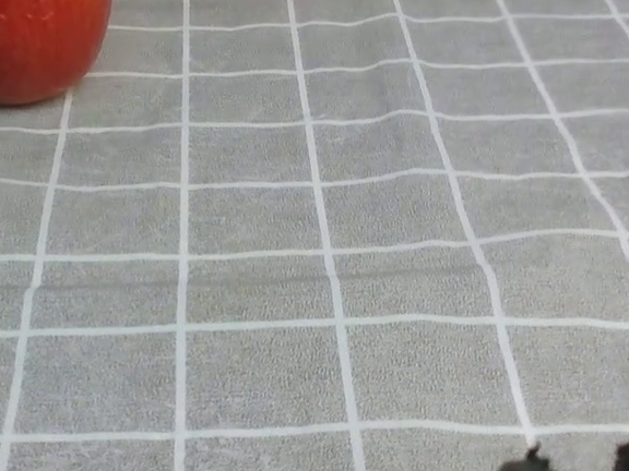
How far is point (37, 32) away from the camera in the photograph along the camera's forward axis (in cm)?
36.3

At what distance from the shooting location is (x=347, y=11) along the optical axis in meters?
0.47

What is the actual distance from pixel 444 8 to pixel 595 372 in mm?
227

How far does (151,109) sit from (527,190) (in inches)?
5.86

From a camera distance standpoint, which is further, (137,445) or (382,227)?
(382,227)

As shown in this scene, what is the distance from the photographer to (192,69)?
423 millimetres

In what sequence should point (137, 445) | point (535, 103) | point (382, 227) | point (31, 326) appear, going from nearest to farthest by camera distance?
1. point (137, 445)
2. point (31, 326)
3. point (382, 227)
4. point (535, 103)

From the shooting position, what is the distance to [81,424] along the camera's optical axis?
269mm

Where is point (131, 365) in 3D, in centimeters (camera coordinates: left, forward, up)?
(5.4, 28.7, -3.9)

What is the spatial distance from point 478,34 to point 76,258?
21.7cm

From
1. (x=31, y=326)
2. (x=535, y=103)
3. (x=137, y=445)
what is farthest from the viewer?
(x=535, y=103)

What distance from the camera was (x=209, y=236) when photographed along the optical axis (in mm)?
337

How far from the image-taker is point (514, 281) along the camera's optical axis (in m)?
0.32

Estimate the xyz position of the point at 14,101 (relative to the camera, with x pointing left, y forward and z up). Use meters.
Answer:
(0.120, 0.390, 0.054)

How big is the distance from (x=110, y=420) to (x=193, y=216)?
0.315 feet

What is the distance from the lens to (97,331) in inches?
11.68

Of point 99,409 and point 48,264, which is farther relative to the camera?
point 48,264

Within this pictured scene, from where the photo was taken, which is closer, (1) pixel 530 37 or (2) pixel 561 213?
(2) pixel 561 213

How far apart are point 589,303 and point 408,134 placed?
0.10m

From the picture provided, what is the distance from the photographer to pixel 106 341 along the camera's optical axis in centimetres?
29.4

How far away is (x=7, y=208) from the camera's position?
0.34 m

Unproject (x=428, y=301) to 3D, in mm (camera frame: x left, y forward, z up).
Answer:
(-35, 315, -21)

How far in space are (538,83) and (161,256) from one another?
0.591 feet
